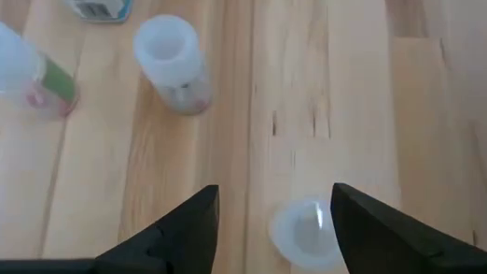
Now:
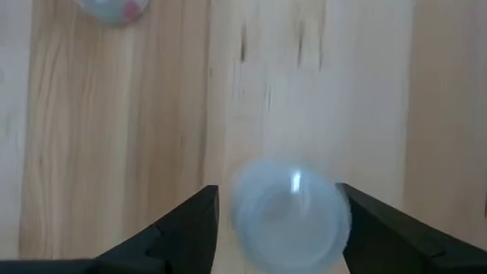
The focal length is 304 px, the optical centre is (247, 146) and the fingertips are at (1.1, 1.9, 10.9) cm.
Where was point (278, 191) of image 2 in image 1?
[301, 218]
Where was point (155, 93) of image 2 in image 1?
[213, 160]
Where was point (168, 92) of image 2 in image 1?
[222, 159]
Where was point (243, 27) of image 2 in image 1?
[274, 112]
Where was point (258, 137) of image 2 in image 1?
[288, 189]
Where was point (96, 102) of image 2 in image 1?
[173, 167]
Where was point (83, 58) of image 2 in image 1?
[166, 137]
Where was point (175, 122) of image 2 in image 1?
[228, 180]
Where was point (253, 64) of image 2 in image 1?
[281, 137]
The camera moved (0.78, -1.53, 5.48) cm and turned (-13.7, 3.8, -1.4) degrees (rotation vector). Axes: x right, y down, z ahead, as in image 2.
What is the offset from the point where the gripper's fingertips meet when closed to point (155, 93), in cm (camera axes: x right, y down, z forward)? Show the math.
Match in image 1: (213, 160)
Lens distortion: small
Without the rotation = (213, 160) rotated by (13.7, -3.8, 1.4) degrees = (192, 85)
Disparity in x = 192 − 155 = 37 px
Pixels from centre = 192 − 247 = -55 px
Depth = (focal length × move right − pixels from centre × move ahead) ÷ disparity = (304 × 0.78 − (-55) × 5.48) ÷ 37 = (237.12 − (-301.4)) ÷ 37 = 538.52 ÷ 37 = 14.6 cm
Right of the camera = (x − centre x) × depth ÷ focal length = (155 − 247) × 14.6 ÷ 304 = -4.4 cm
Down from the camera = (y − centre y) × depth ÷ focal length = (93 − 146) × 14.6 ÷ 304 = -2.5 cm
From the fingertips = (right, down, depth) − fingertips = (-4.4, -2.5, 14.6) − (1.1, 1.9, 10.9) = (-5.5, -4.4, 3.7) cm
Between the fingers? no
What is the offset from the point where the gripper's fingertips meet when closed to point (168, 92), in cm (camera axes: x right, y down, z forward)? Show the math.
Match in image 1: (222, 159)
Lens distortion: small
Without the rotation = (222, 159) rotated by (13.7, -3.8, 1.4) degrees = (201, 84)
Disparity in x = 201 − 168 = 33 px
Pixels from centre = 201 − 247 = -46 px
Depth = (focal length × move right − pixels from centre × move ahead) ÷ disparity = (304 × 0.78 − (-46) × 5.48) ÷ 33 = (237.12 − (-252.08)) ÷ 33 = 489.2 ÷ 33 = 14.8 cm
Right of the camera = (x − centre x) × depth ÷ focal length = (168 − 247) × 14.8 ÷ 304 = -3.8 cm
Down from the camera = (y − centre y) × depth ÷ focal length = (92 − 146) × 14.8 ÷ 304 = -2.6 cm
From the fingertips = (right, down, depth) − fingertips = (-3.8, -2.6, 14.8) − (1.1, 1.9, 10.9) = (-4.9, -4.5, 3.9) cm
Between the fingers? no
